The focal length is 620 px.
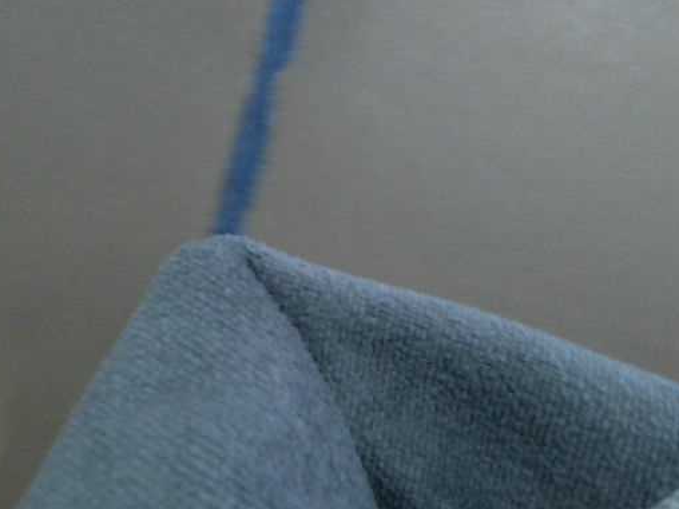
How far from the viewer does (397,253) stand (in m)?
0.16

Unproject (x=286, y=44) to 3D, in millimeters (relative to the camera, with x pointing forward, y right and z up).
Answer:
(164, -14, 55)

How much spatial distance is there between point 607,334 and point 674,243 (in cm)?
2.9

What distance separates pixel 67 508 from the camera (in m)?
0.10

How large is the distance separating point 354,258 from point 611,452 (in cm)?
7.2

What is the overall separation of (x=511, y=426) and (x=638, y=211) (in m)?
0.07

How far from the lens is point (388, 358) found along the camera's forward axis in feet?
0.43

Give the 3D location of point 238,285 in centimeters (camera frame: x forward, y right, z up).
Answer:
(12.5, -2.1, -0.6)

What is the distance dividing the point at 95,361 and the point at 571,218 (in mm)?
127

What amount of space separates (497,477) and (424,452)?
15 mm

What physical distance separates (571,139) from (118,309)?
12.4 cm

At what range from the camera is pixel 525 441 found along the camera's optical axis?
0.12 m

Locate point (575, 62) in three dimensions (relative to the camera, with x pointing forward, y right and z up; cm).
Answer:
(16.4, 6.1, 4.9)

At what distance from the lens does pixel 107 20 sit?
16.4 centimetres

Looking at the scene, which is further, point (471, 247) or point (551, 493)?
point (471, 247)

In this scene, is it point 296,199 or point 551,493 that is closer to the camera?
point 551,493

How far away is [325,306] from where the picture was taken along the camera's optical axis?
12.8 centimetres

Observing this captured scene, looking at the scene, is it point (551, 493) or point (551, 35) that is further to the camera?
point (551, 35)

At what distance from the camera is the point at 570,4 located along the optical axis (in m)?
0.17

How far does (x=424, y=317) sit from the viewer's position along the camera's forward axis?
0.13 m

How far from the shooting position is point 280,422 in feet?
0.36
